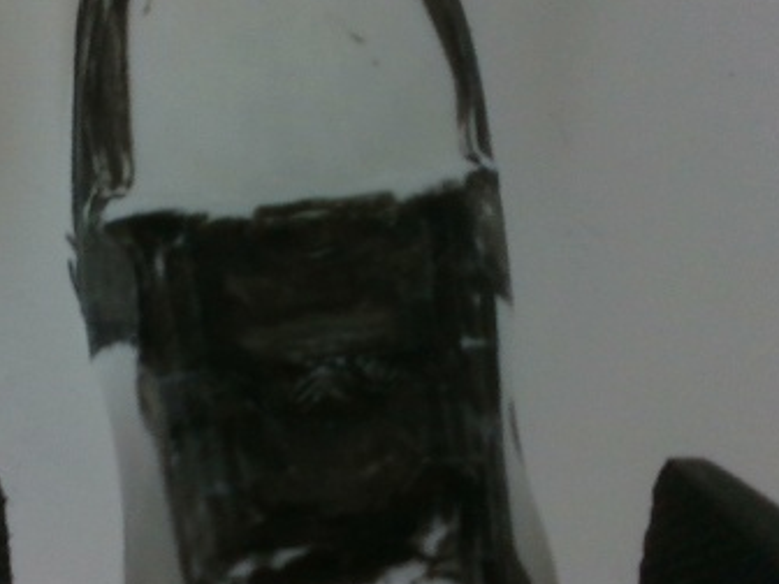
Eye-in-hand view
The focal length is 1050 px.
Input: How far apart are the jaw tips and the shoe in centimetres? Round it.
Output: 3cm
